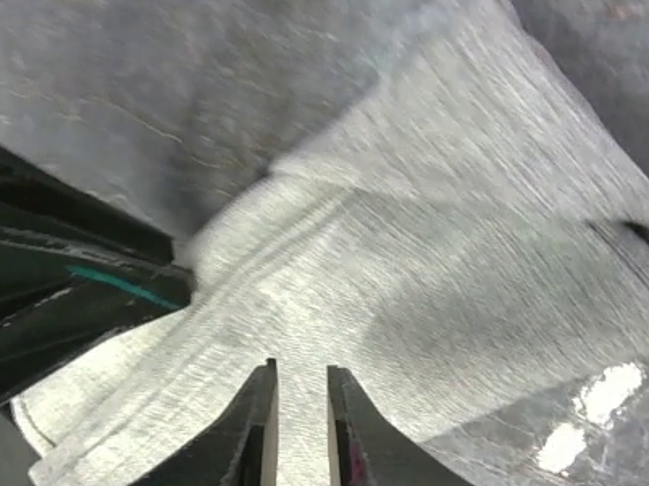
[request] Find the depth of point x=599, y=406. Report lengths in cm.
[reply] about 16.6 cm
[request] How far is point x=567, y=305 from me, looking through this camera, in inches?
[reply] about 5.9 in
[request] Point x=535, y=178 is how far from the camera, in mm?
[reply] about 144 mm
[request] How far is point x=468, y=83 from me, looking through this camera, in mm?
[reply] about 147 mm
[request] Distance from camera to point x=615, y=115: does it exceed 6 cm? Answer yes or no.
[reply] yes
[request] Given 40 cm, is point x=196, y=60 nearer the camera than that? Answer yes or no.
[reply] yes
